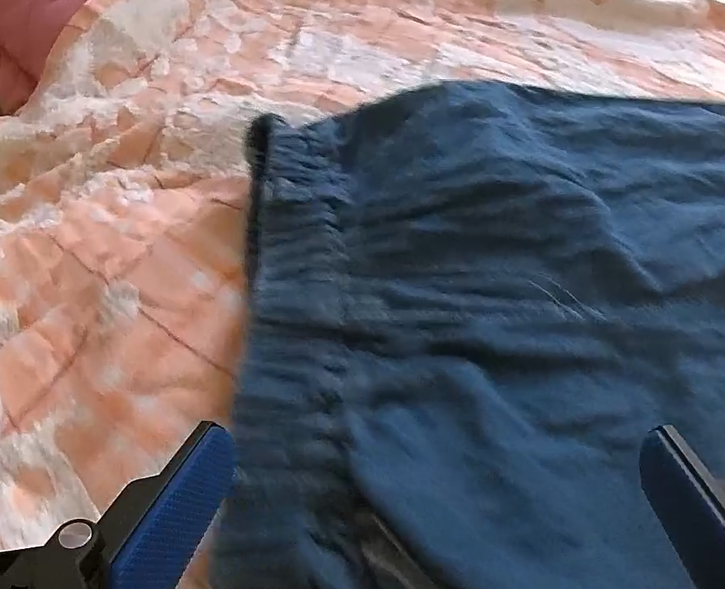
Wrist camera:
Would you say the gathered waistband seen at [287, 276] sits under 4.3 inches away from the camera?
no

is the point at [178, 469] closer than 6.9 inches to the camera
yes

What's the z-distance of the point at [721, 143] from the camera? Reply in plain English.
11.1 inches, roughly.

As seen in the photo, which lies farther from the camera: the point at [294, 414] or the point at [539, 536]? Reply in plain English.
The point at [294, 414], it's more distant.

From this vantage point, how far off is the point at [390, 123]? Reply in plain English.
Roughly 10.4 inches from the viewpoint.

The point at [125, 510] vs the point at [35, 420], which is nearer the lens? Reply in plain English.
Should be the point at [125, 510].

